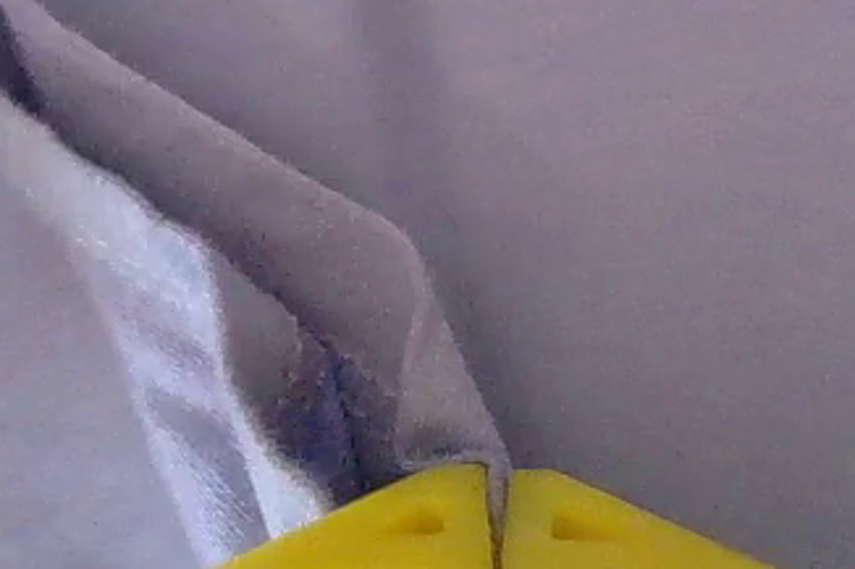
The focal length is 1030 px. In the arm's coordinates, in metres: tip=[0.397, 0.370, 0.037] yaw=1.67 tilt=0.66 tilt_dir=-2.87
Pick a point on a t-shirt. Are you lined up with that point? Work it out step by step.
T-shirt: at (208, 237)
Going straight down, the gripper lands at: (526, 494)
Offset right in the image ≈ -0.034 m
Offset up in the image ≈ 0.028 m
Image right, in the arm's axes = (cos(yaw), sin(yaw)) = (cos(1.67), sin(1.67)) = (-0.099, 0.995)
Image up, in the arm's axes = (-sin(yaw), cos(yaw)) = (-0.995, -0.099)
Move = offset right * image right + offset up * image up = -0.034 * (-0.099, 0.995) + 0.028 * (-0.995, -0.099) = (-0.024, -0.037) m
Goal = tip + move = (0.397, 0.370) + (-0.024, -0.037) = (0.373, 0.333) m
Length of the move = sqrt((-0.024)^2 + (-0.037)^2) = 0.044 m
Lined up (within 0.02 m)? 0.044 >= 0.02, so no
